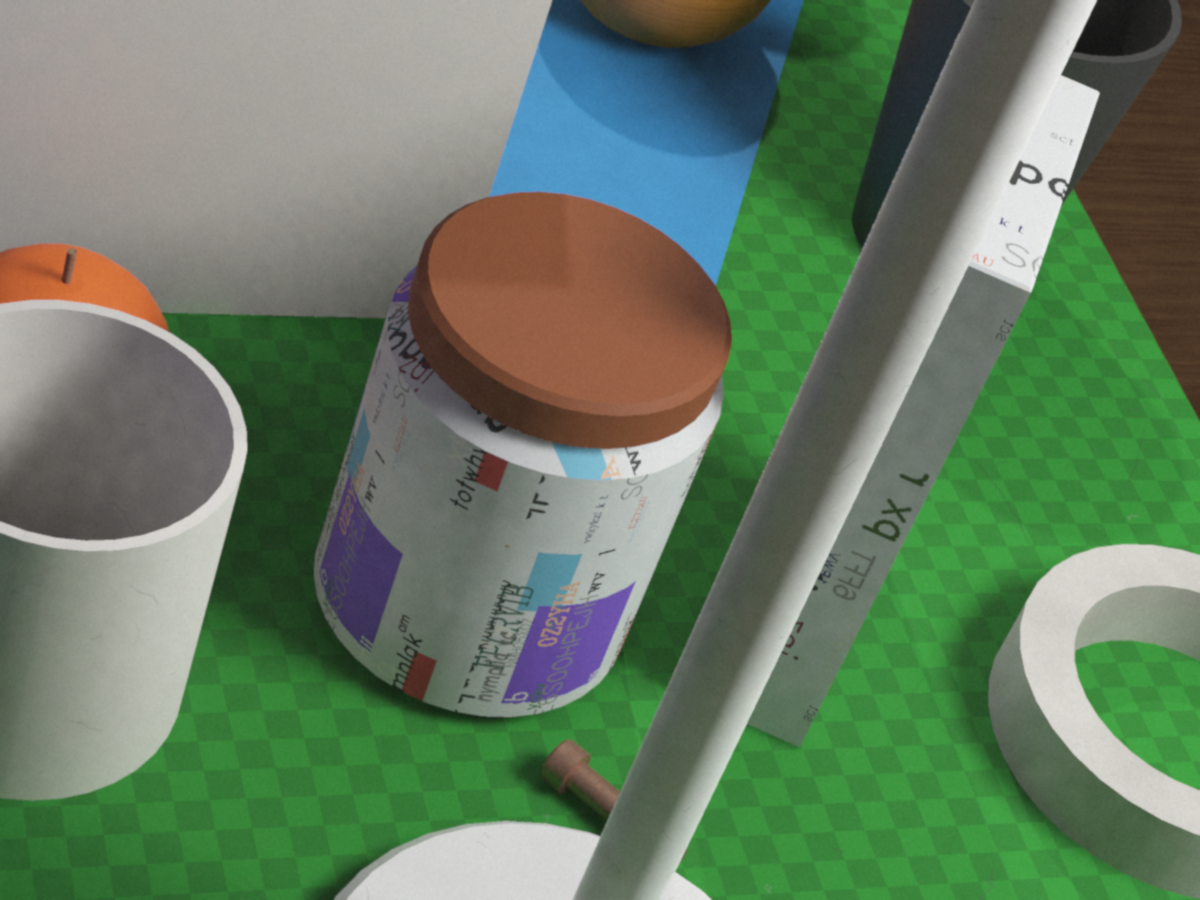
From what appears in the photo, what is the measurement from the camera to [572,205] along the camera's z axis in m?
0.695

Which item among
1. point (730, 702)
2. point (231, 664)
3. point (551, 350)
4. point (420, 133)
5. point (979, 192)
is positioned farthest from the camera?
point (420, 133)

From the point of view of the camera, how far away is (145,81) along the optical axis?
734 mm

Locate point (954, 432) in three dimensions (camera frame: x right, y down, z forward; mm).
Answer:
(84, -4, 664)

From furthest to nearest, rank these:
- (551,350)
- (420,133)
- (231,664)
(420,133) → (231,664) → (551,350)

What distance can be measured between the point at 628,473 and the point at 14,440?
0.152m

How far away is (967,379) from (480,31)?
180 millimetres

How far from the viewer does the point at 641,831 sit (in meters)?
0.582

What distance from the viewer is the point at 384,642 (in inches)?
27.79

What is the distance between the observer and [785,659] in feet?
2.382

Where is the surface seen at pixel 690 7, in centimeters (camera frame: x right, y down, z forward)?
(3.0, -14.5, 91.6)

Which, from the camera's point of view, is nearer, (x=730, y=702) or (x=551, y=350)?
(x=730, y=702)

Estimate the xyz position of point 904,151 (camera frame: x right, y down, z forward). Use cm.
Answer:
(9.5, -9.3, 87.3)

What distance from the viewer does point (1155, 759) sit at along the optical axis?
778mm

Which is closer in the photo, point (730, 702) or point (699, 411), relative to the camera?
point (730, 702)

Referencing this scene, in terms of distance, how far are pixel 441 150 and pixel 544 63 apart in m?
0.162

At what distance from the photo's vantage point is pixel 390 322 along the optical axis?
675mm

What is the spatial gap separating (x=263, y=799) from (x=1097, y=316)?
0.362 meters

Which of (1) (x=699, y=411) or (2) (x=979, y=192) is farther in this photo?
(1) (x=699, y=411)

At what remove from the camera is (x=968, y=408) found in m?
0.659

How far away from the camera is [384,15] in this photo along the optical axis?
738mm

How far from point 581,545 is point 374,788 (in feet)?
0.273

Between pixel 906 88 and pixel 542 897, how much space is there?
0.312m
